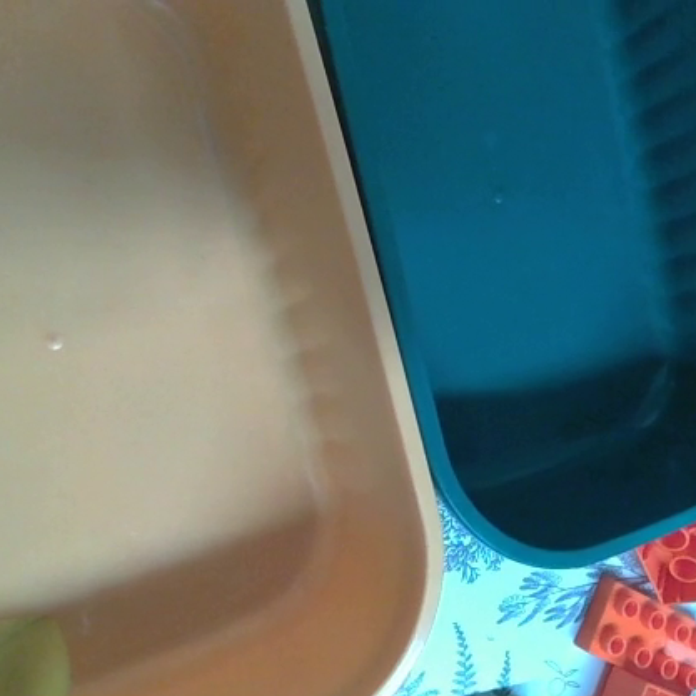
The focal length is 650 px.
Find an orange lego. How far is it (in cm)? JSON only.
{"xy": [650, 638], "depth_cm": 27.4}
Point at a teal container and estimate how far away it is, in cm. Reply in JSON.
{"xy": [583, 179], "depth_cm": 26.6}
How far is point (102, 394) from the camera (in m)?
0.20
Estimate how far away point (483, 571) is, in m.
0.26
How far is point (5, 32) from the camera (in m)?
0.19
